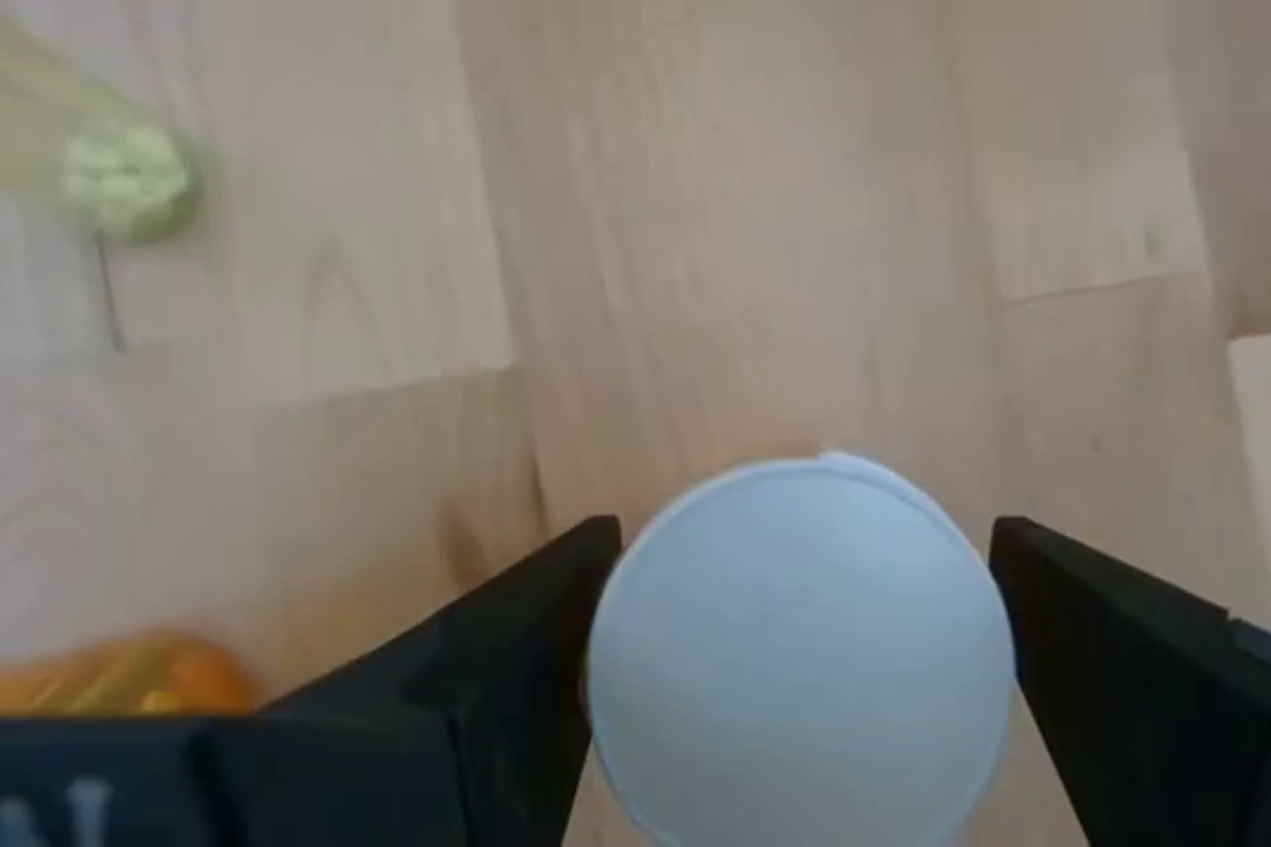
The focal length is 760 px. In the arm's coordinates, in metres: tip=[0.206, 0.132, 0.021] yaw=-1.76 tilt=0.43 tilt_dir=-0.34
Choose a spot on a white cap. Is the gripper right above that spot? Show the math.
White cap: at (803, 659)
Where the gripper would land: (814, 547)
Offset right in the picture ≈ -0.006 m
Offset up in the picture ≈ -0.008 m
Picture right, in the arm's axes = (cos(yaw), sin(yaw)) = (cos(-1.76), sin(-1.76)) = (-0.188, -0.982)
Picture up, in the arm's axes = (-sin(yaw), cos(yaw)) = (0.982, -0.188)
Move = offset right × picture right + offset up × picture up = -0.006 × (-0.188, -0.982) + (-0.008) × (0.982, -0.188) = (-0.007, 0.007) m
Target = tip + move = (0.206, 0.132) + (-0.007, 0.007) = (0.199, 0.139) m
Distance to move = √((-0.007)² + 0.007²) = 0.010 m
Lined up (within 0.02 m)? 0.010 < 0.02, so yes
